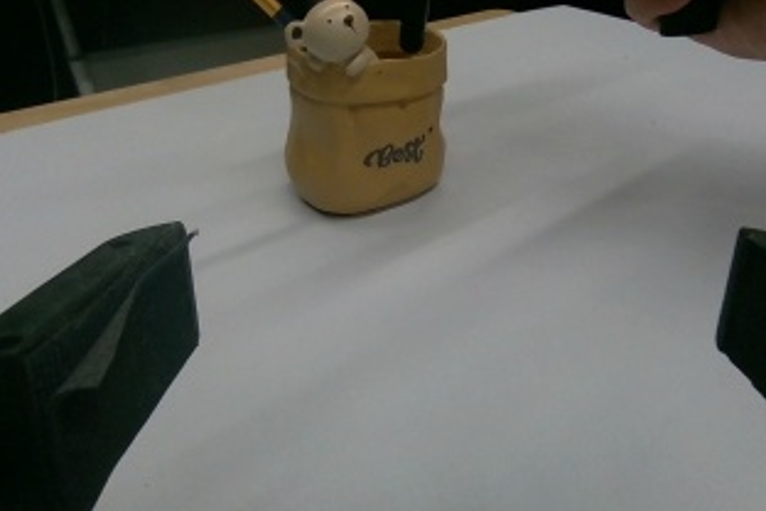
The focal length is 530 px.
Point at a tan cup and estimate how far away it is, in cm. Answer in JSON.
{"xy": [364, 151], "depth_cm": 24.7}
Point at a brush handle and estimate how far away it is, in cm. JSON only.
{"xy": [693, 20], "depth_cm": 23.8}
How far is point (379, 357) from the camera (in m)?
0.192
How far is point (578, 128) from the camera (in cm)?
35.7
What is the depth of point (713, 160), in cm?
31.9
